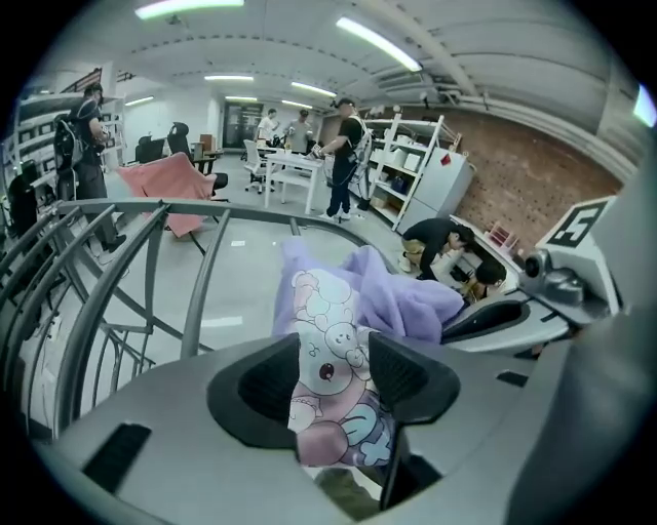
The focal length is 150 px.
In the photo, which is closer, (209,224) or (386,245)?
(209,224)

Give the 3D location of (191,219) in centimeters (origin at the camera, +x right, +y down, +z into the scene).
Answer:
(-104.0, -30.2, 90.3)

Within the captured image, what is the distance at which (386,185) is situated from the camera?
105.82 inches

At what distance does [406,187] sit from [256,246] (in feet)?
8.452

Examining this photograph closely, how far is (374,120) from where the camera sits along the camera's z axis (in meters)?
2.563

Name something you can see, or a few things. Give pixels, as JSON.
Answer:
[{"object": "printed cloth", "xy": [330, 349]}]

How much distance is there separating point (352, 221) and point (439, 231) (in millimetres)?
1395

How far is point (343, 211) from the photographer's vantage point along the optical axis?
2.305 metres

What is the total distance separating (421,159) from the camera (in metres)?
1.944

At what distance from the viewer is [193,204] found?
180 millimetres

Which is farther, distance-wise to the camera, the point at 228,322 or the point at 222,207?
the point at 228,322

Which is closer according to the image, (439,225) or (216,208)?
(216,208)

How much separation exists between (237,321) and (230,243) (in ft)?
2.795

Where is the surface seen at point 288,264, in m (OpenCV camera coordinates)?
(-0.050, 0.004, 0.180)

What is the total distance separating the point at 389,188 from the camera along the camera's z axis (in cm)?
259.0

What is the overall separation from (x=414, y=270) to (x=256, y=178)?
325.6cm

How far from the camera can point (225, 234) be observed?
1444 millimetres

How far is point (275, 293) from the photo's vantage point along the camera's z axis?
109.2 centimetres
